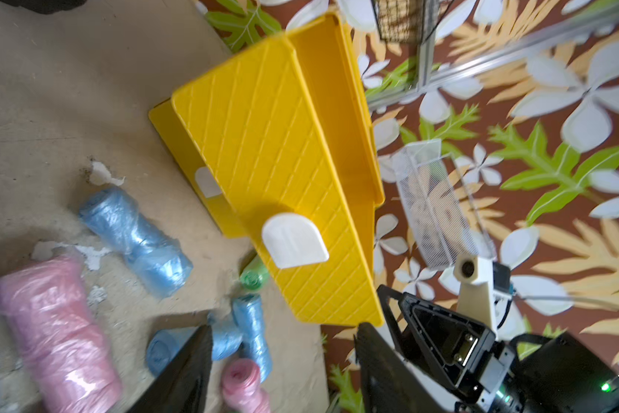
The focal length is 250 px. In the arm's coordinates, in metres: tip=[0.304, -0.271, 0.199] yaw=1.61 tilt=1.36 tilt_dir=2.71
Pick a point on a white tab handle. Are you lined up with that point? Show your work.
White tab handle: at (295, 240)
Spot straight below the gripper: (50, 351)
Offset right in the image ≈ 0.023 m
Offset up in the image ≈ 0.049 m
Image right, in the arm's axes = (cos(yaw), sin(yaw)) = (cos(1.61), sin(1.61)) = (-0.039, 0.999)
Image up, in the arm's axes = (-sin(yaw), cos(yaw)) = (-0.999, -0.039)
Move = offset right × image right + offset up × image up = 0.023 × (-0.039, 0.999) + 0.049 × (-0.999, -0.039) = (-0.050, 0.021) m
New position = tip + move = (0.304, -0.271) + (-0.050, 0.021) = (0.254, -0.250) m
Distance to move = √((-0.050)² + 0.021²) = 0.054 m
Lined up (within 0.02 m)? 0.054 ≥ 0.02, so no
